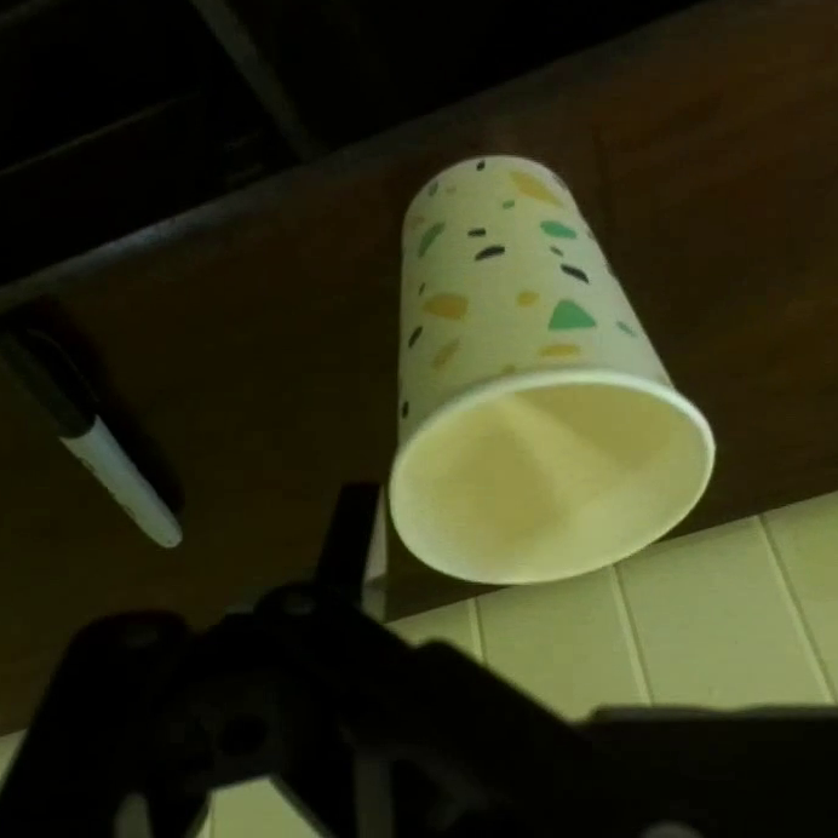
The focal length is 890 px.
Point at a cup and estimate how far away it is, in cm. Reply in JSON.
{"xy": [516, 281], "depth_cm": 22.7}
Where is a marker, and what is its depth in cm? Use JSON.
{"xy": [95, 434], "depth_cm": 32.8}
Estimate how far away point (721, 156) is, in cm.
29.0
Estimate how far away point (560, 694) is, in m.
0.459
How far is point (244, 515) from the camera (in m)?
0.404
